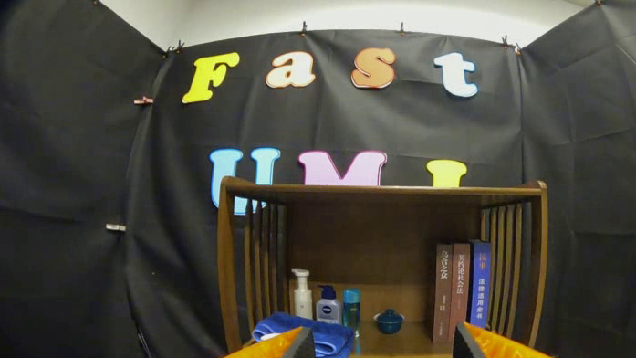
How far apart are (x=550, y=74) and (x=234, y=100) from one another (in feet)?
4.812

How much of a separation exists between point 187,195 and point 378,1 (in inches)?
63.13

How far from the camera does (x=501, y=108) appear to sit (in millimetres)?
1136

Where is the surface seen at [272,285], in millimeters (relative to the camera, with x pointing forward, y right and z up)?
(687, -122, -292)

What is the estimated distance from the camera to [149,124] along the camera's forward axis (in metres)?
1.327

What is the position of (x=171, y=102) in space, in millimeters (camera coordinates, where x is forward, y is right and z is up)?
(1374, -780, 456)

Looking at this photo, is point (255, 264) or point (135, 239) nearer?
point (255, 264)

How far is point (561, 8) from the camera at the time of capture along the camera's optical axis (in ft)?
4.017

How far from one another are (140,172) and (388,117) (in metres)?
1.176

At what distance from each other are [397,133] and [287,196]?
75.3 cm

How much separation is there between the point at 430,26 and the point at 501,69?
1.628ft

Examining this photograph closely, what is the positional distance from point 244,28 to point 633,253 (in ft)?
7.066

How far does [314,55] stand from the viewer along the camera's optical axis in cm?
137.5

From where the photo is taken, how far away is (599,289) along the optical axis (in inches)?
22.02

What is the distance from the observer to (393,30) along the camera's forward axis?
1391mm

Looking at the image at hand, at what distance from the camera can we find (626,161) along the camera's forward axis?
54.8 centimetres

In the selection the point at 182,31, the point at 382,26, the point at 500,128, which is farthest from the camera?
the point at 182,31

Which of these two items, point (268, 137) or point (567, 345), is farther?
point (268, 137)

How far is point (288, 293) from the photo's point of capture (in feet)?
2.485

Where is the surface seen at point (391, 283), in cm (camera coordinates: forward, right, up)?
(72.1, 18.5, -31.4)

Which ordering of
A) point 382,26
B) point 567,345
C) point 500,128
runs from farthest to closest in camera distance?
point 382,26 > point 500,128 > point 567,345

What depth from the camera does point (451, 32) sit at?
4.492ft

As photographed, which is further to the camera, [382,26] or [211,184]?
[382,26]
